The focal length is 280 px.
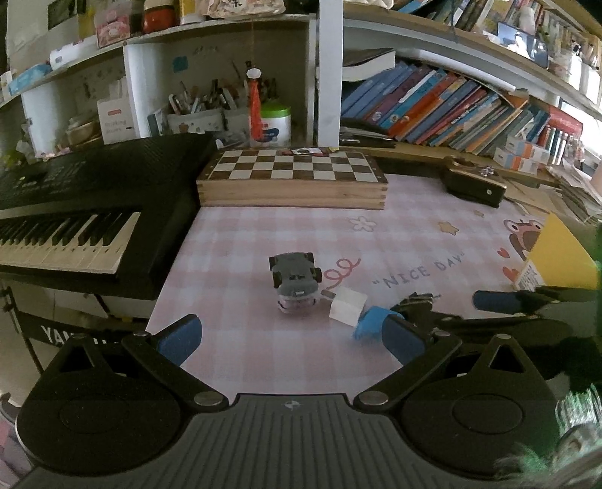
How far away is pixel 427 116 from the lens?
52.9 cm

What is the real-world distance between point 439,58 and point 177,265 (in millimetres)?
605

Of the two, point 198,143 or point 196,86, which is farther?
point 196,86

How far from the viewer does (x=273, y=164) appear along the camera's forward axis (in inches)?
17.22

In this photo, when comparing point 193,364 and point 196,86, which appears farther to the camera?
point 196,86

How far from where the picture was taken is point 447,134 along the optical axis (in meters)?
0.552

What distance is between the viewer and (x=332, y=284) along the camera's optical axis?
0.996 feet

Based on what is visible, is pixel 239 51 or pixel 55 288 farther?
pixel 239 51

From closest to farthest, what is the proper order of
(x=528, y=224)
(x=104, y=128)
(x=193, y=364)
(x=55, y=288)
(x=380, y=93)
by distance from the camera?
(x=193, y=364) → (x=55, y=288) → (x=528, y=224) → (x=380, y=93) → (x=104, y=128)

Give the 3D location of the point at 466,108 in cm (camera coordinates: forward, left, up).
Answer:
(50.2, -40.9, 33.0)

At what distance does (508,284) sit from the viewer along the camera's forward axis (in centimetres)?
29.4

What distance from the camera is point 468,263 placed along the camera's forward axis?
327mm

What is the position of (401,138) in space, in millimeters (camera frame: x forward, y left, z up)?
(566, -249, 251)

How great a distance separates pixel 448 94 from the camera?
0.491 metres

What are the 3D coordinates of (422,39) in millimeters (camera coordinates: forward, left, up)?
(452, -298, 476)

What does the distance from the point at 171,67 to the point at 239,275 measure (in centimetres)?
68.8

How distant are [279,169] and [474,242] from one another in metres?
0.324

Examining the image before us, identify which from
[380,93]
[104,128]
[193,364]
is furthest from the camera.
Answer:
[104,128]

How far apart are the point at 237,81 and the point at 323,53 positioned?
324mm

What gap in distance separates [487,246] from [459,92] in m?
0.388

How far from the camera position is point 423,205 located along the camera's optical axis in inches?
17.29

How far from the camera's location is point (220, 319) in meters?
0.267

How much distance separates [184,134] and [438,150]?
562 millimetres
